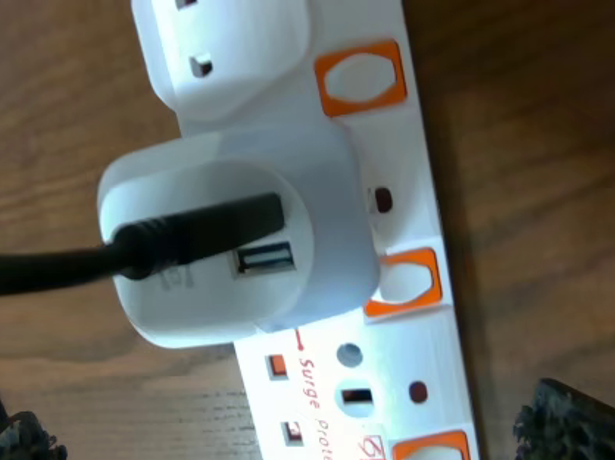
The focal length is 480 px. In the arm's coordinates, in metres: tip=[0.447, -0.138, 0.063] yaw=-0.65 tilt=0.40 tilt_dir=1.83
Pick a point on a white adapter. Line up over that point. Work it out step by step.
White adapter: pixel (297, 278)
Spot straight below the gripper: (322, 352)
Offset right in the image ≈ 0.002 m
Offset up in the image ≈ 0.029 m
Image right, in the arm's axes = (cos(yaw), sin(yaw)) = (cos(-0.65), sin(-0.65)) = (0.796, -0.605)
Image up, in the arm's axes = (-sin(yaw), cos(yaw)) = (0.605, 0.796)
Move = offset right × image right + offset up × image up = 0.002 × (0.796, -0.605) + 0.029 × (0.605, 0.796) = (0.019, 0.022) m
Target = tip + move = (0.447, -0.138) + (0.019, 0.022) = (0.466, -0.116) m
Length of the move = √(0.019² + 0.022²) = 0.029 m
Lined up before the move (within 0.02 m)? 0.029 ≥ 0.02, so no
